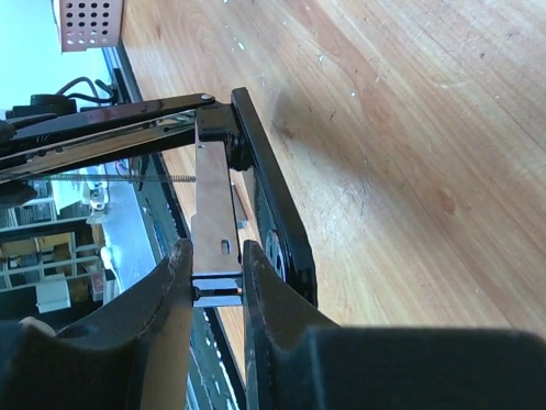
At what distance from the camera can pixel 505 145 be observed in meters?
0.14

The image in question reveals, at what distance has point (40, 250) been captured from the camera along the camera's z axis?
15.078 feet

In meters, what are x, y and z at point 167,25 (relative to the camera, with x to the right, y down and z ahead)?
(-0.102, -0.174, 0.403)

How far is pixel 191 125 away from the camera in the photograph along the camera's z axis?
230mm

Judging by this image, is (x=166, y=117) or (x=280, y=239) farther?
(x=166, y=117)

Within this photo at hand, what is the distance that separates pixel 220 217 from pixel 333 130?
0.08m

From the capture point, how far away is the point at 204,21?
12.67 inches

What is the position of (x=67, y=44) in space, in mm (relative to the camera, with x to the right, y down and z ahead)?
(-288, -225, 569)

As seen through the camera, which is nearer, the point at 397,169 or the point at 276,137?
the point at 397,169

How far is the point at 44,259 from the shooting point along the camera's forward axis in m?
4.62

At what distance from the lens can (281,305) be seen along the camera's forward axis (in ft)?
0.30

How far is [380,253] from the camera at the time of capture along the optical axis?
0.623ft

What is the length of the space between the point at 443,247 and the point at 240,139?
0.326 feet

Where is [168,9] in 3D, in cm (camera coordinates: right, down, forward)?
(-9.9, -18.6, 39.2)

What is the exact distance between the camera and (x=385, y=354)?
0.03 m

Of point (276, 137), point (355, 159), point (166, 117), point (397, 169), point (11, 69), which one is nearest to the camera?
point (397, 169)

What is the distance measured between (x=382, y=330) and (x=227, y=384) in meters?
0.40

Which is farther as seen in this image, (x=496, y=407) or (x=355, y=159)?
(x=355, y=159)

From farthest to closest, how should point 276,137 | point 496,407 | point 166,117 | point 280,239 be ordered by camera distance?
point 276,137
point 166,117
point 280,239
point 496,407

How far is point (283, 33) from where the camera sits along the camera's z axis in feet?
0.76

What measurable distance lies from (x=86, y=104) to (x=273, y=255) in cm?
57.4

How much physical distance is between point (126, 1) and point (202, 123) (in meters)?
0.43

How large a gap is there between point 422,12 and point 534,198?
7.4 centimetres
